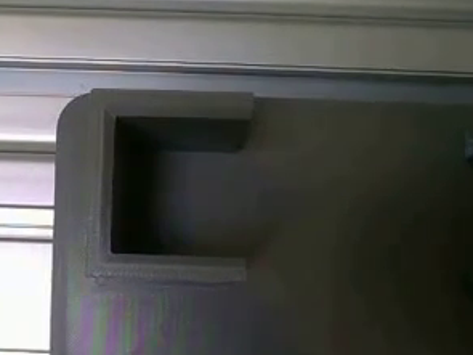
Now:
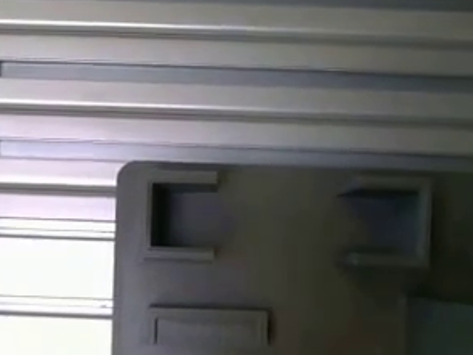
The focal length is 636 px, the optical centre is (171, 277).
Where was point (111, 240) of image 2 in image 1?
[48, 236]
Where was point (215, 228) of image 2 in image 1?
[243, 218]
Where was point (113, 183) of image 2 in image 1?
[50, 137]
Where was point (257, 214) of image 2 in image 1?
[321, 191]
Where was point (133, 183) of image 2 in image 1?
[89, 134]
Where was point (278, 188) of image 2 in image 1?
[360, 142]
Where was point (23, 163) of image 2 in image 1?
out of view
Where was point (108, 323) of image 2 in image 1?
out of view
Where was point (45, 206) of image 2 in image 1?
out of view
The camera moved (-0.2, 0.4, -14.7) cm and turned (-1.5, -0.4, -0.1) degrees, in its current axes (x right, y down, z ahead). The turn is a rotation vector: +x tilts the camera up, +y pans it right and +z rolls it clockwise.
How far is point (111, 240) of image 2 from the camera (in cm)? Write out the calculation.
Same point in image 1: (48, 236)
Lens distortion: small
Without the rotation = (48, 236) rotated by (1.5, 0.4, 0.1) degrees = (52, 219)
Parallax in x = 52 - 111 = -59 px
Pixels from centre = 52 - 171 = -119 px
Depth = (focal length * move right - pixels from centre * move ahead) / parallax = (636 * (-0.2) - (-119) * (-14.7)) / (-59) = (-127.2 - 1749.3) / (-59) = -1876.5 / (-59) = 31.8 cm
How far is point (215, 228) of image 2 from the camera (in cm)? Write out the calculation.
Same point in image 1: (243, 218)
Lens distortion: small
Without the rotation = (243, 218) rotated by (1.5, 0.4, 0.1) degrees = (248, 201)
Parallax in x = 248 - 215 = 33 px
Pixels from centre = 248 - 171 = 77 px
Depth = (focal length * move right - pixels from centre * move ahead) / parallax = (636 * (-0.2) - 77 * (-14.7)) / 33 = (-127.2 - (-1131.9)) / 33 = 1004.7 / 33 = 30.4 cm
